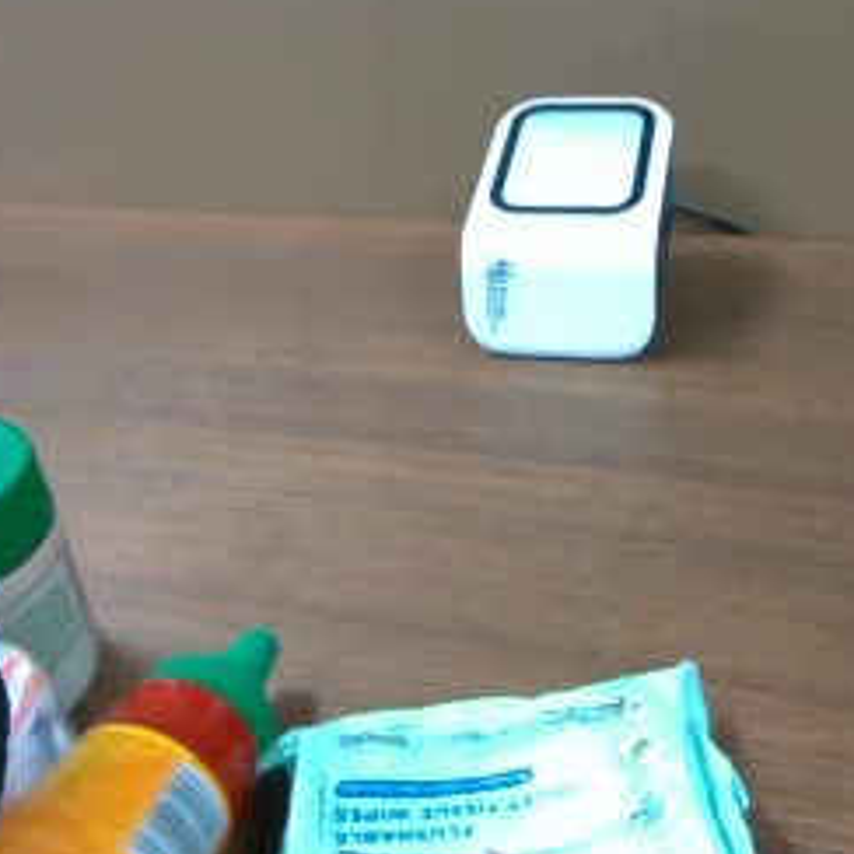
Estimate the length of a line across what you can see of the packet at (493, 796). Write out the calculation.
True size ~ 11.1 cm
Edge pixels: (292, 796), (747, 796)
Size in the image = 747 - 292 = 455 px
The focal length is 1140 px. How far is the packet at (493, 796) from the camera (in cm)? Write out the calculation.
Distance from the camera = focal length * true size / size in the image = 1140 * 11.1 / 455 = 27.8 cm
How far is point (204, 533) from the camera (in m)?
0.423
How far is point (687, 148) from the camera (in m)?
0.624
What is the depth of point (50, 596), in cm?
32.9
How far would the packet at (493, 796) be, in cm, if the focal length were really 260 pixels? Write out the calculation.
Distance from the camera = focal length * true size / size in the image = 260 * 11.1 / 455 = 6.3 cm
